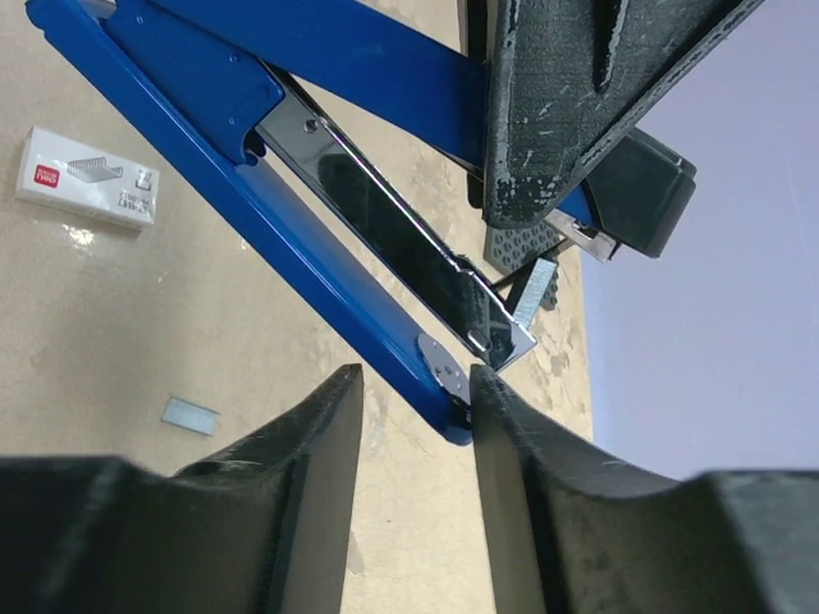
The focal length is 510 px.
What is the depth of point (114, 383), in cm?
23.8
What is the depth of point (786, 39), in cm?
58.8
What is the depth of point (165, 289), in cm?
26.3
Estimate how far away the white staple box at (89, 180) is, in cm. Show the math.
Actual size: about 3.1 cm
Opposite edges: (81, 212), (98, 149)
Size in the image = sqrt((98 - 81)^2 + (212 - 149)^2) = 65 px
Depth = focal length * actual size / size in the image = 510 * 3.1 / 65 = 24.3 cm
